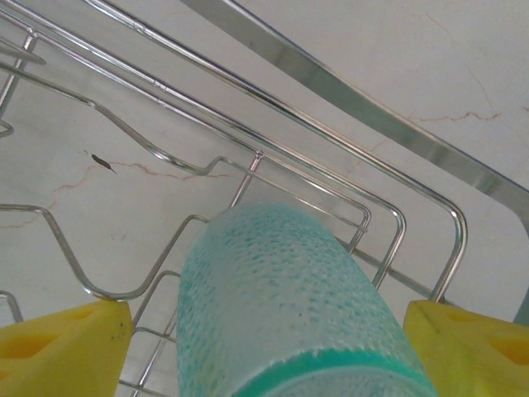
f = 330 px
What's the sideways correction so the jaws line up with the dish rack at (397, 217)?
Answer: 3.0 in to the right
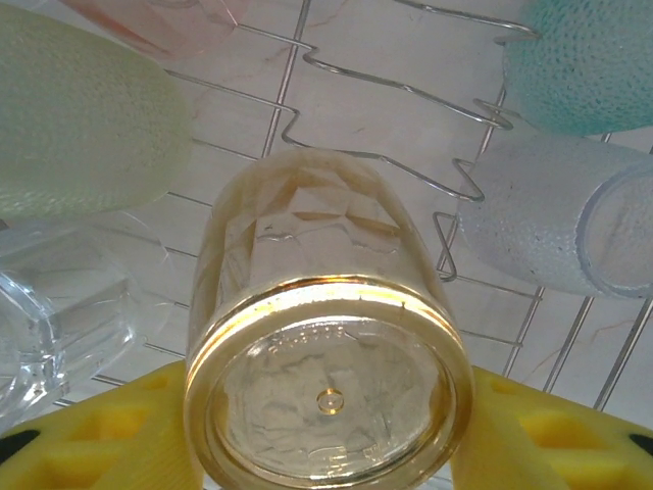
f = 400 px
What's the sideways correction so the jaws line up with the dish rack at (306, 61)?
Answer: 0.5 in to the left
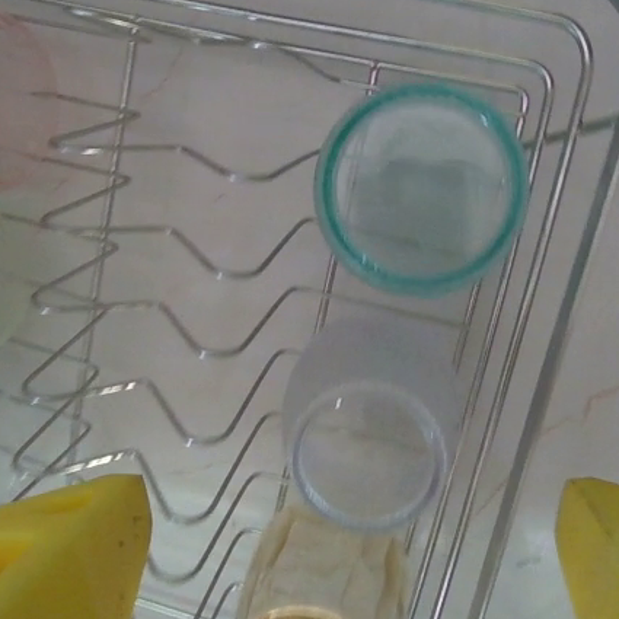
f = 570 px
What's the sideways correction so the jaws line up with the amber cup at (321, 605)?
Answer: 0.4 in to the left
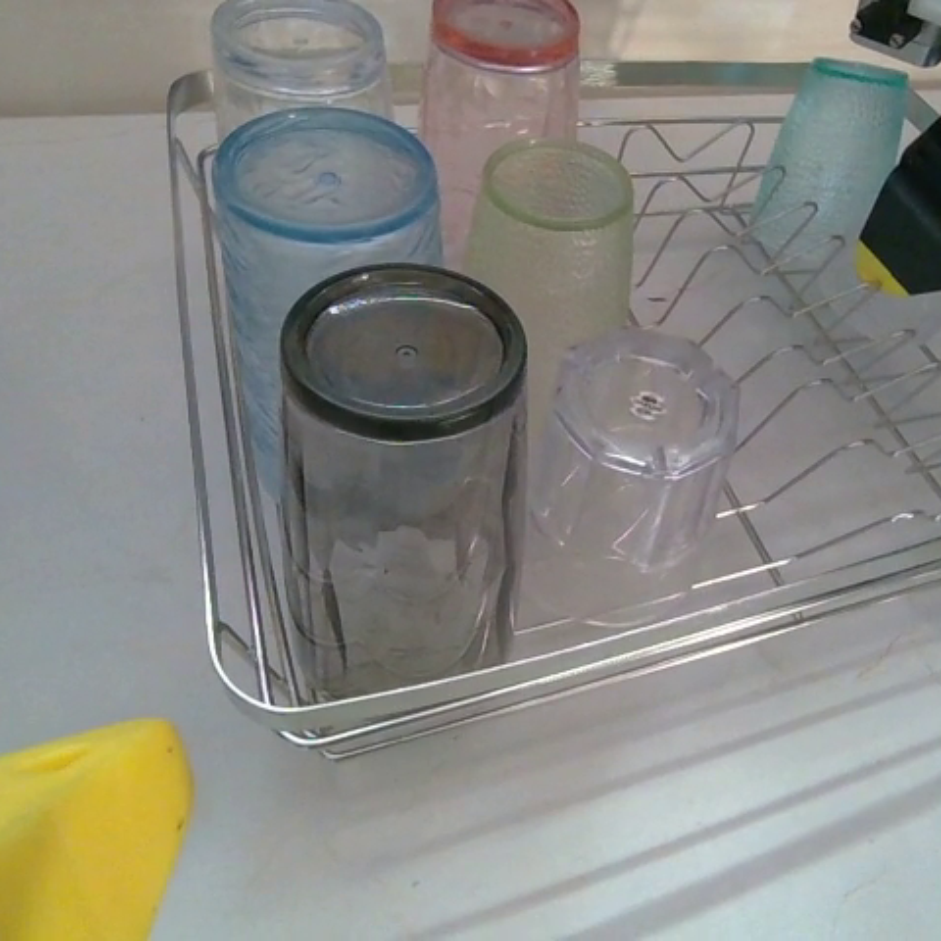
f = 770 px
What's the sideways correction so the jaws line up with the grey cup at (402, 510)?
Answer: 1.6 in to the left
